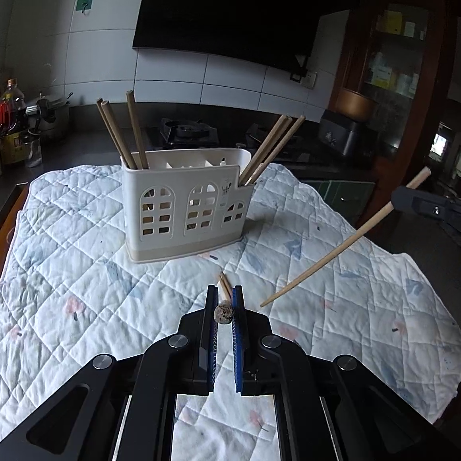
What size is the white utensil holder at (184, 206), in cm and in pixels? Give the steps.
Real span ~ 15.3 cm
Edge pixels: (186, 149), (192, 254)
Span in pixels = sqrt((192 - 186)**2 + (254 - 149)**2) = 105 px
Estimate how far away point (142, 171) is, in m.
0.255
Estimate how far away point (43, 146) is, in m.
0.696
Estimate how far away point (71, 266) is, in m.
0.299
